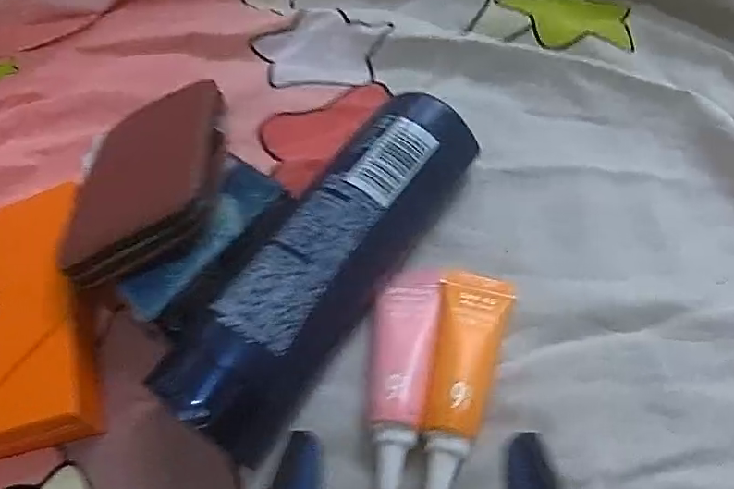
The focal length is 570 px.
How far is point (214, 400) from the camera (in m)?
0.14
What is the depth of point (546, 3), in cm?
24.8
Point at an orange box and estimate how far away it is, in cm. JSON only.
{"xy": [4, 333], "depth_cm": 15.9}
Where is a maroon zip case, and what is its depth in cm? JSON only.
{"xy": [147, 189], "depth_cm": 16.8}
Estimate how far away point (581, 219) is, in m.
0.19
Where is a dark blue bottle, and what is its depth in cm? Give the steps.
Pixel: (309, 277)
Opposite edges: (277, 232), (369, 310)
Apparent span = sqrt((369 - 277)**2 + (310 - 232)**2) = 121 px
True span ~ 3.6 cm
Distance from the camera = focal length * true span / apparent span = 570 * 3.6 / 121 = 17.0 cm
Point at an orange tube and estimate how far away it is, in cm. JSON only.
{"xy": [466, 360], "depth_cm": 16.6}
